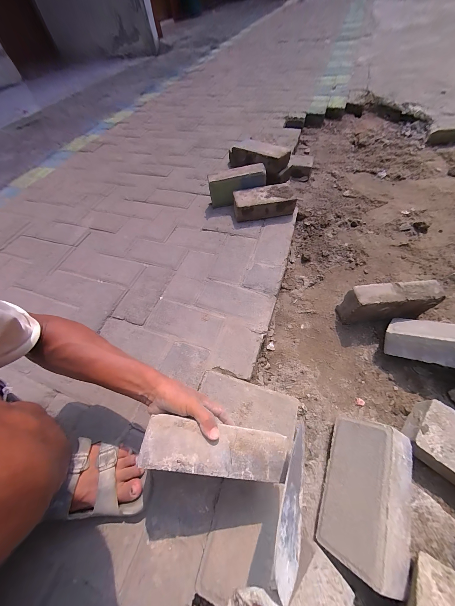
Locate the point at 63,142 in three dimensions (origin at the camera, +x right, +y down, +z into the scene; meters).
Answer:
(-0.980, -0.952, 1.285)

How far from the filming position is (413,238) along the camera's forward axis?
2.381 ft

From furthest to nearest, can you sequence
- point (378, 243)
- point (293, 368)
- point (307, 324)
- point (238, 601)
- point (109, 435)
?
point (378, 243) > point (307, 324) > point (293, 368) > point (109, 435) > point (238, 601)

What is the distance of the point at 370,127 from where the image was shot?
117.3cm

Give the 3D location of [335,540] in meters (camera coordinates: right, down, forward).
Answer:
(0.171, 0.376, 0.324)

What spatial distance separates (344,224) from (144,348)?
2.636 feet

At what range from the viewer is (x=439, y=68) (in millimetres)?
1262

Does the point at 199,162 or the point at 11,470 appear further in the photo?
the point at 199,162

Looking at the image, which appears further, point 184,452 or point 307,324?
point 307,324

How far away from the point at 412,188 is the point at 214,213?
77.9cm

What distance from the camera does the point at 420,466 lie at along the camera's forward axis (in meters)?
0.408

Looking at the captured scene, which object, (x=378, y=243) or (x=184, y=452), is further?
(x=378, y=243)

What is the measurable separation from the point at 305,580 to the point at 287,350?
38.2 centimetres

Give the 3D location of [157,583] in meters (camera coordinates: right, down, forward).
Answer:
(-0.108, 0.431, 0.306)

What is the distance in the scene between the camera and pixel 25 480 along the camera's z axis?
11.9cm

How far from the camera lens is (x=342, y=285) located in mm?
650

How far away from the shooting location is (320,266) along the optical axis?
2.296ft

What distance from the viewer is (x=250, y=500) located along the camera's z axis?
1.139ft

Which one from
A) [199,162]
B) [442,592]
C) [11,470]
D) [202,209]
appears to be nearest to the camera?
[11,470]

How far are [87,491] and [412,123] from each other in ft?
5.921

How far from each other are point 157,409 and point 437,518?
475mm

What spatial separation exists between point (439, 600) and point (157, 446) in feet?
1.271

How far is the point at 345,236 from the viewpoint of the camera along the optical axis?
0.759 m
